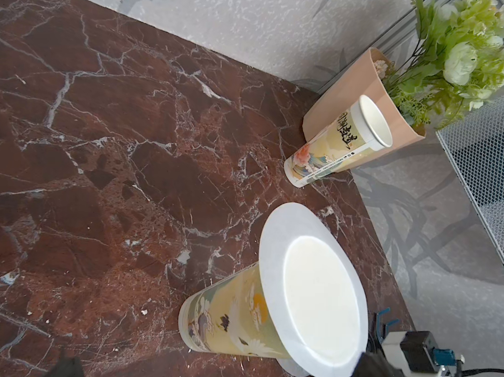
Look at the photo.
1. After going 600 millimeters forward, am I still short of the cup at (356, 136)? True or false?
False
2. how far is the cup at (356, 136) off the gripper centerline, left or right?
Right: 215 millimeters
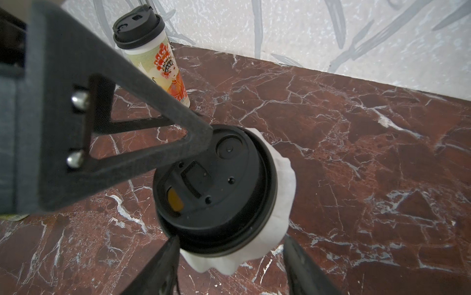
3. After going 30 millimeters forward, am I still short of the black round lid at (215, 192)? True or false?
False
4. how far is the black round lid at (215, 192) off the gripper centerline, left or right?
Left: 10 millimeters
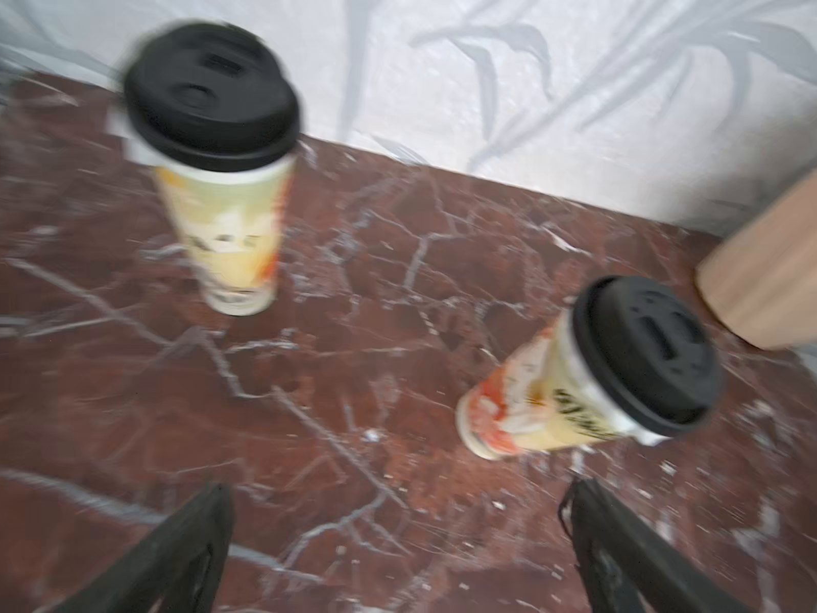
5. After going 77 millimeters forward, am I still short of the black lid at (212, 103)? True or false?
True
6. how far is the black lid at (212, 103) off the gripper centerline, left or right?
Left: 91 millimeters
